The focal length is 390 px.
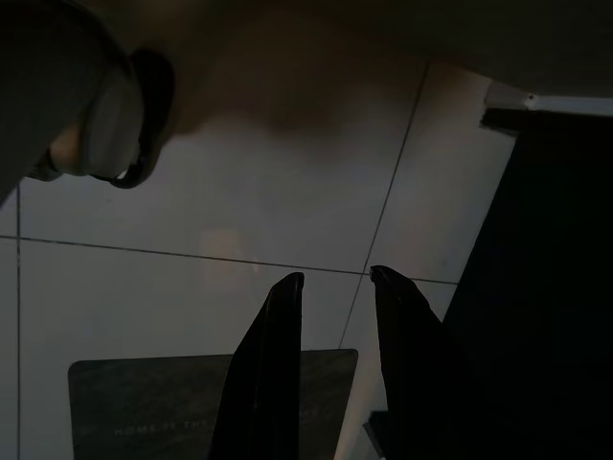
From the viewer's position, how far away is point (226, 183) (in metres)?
0.586

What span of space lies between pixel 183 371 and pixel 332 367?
0.947ft

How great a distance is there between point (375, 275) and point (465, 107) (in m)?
0.609

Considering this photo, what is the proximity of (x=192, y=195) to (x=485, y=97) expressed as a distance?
0.490 metres

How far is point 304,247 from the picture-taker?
66.3cm

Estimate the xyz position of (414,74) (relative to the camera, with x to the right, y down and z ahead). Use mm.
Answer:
(163, -224, 585)

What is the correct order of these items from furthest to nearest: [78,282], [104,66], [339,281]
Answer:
1. [339,281]
2. [78,282]
3. [104,66]

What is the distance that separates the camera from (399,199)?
0.670 meters

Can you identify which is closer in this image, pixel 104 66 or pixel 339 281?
pixel 104 66

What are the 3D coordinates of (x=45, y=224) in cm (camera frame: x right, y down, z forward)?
(-36.5, 0.2, 54.4)

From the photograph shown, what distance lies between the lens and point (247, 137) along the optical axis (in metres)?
0.565

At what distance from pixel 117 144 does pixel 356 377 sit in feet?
2.341

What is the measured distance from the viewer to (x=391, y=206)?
67.1 cm

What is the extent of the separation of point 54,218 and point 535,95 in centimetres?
72.6

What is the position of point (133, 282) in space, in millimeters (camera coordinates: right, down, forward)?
(-271, 93, 611)

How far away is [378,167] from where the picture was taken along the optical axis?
0.636 meters

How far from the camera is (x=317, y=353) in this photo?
2.489 ft

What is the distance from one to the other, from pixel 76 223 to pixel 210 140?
22.5 centimetres

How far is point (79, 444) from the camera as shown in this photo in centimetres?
69.4

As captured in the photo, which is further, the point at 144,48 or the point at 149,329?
the point at 149,329

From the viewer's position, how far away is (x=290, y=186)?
613 millimetres

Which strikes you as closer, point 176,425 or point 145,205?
point 145,205

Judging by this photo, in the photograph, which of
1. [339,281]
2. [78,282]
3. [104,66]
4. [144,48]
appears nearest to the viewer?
[104,66]
